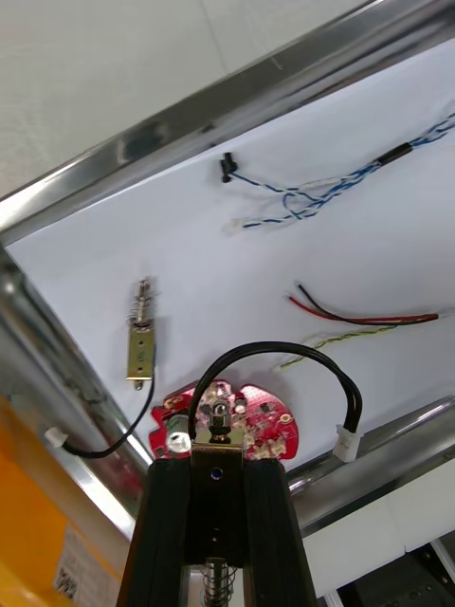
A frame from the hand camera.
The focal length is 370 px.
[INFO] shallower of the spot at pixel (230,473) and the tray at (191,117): the spot at pixel (230,473)
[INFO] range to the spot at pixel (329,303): 22.0 cm
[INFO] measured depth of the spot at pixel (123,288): 19.5 cm
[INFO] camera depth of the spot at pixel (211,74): 17.3 cm
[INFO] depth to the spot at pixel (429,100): 19.1 cm
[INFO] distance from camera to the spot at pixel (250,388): 21.4 cm
